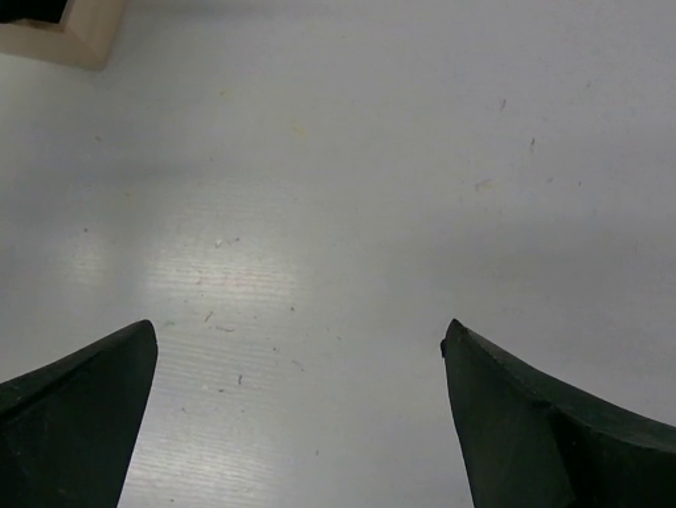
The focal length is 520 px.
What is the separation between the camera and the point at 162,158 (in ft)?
1.338

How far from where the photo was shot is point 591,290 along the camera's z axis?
1.189 feet

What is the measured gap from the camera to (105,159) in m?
0.412

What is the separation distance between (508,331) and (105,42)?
384 mm

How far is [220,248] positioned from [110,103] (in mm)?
156

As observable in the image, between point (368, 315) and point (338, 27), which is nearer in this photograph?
point (368, 315)

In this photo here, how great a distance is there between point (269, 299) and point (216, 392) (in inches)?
3.04

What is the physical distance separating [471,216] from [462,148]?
51 millimetres

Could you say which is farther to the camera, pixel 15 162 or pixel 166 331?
pixel 15 162

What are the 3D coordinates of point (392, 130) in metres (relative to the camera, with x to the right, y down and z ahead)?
(0.040, -0.093, 0.396)

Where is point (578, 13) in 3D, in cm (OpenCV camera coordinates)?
(18.0, -18.0, 40.1)

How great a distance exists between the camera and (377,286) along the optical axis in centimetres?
37.5

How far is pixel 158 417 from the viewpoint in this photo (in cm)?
37.0

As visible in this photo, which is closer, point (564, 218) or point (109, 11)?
point (564, 218)

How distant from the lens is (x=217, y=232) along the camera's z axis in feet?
1.288

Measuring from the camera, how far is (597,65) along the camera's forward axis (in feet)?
1.287

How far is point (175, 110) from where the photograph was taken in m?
0.414

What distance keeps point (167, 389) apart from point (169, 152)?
7.20 inches

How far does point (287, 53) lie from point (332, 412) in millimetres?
277

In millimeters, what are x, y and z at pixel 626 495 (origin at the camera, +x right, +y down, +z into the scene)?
(34, 29, 62)

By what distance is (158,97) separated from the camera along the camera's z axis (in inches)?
16.46
